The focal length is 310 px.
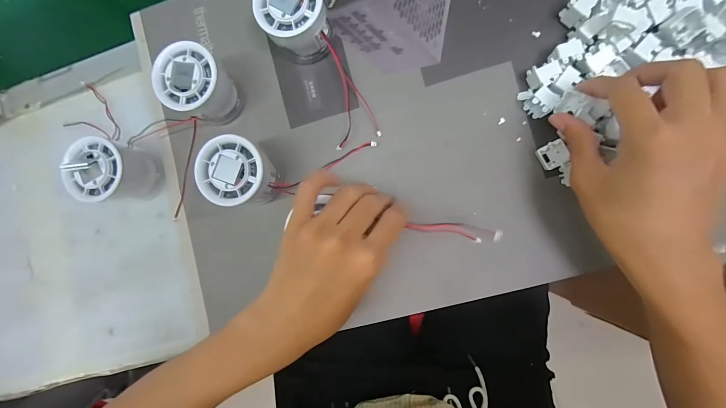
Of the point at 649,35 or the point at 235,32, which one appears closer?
the point at 649,35

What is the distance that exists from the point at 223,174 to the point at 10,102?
0.331m

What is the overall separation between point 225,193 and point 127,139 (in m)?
0.153

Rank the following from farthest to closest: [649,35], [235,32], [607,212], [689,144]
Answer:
[235,32] > [649,35] > [607,212] > [689,144]

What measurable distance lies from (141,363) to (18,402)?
1.707ft

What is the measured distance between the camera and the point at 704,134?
0.173 meters

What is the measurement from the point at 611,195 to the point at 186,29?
1.312 ft

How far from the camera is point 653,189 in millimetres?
183

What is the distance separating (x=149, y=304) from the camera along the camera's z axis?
0.317m

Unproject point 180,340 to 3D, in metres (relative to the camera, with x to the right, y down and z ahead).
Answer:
(-0.182, 0.137, 0.306)

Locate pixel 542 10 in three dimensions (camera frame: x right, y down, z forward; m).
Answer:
(0.158, -0.170, 0.268)

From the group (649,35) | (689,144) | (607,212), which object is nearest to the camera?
(689,144)

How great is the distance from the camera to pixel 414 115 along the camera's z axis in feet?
0.940

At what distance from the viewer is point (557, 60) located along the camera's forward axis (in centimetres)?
25.1

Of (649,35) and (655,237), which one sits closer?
(655,237)

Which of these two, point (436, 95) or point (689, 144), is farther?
point (436, 95)

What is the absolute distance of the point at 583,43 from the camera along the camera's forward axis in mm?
252

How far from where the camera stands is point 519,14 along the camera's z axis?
0.272 m

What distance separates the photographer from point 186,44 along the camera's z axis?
25.7 cm

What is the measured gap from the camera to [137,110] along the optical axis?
0.333 m

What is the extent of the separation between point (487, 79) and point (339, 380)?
1.350ft

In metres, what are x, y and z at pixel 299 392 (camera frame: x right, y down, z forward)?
(-0.090, 0.267, 0.430)

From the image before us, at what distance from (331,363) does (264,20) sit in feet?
1.367
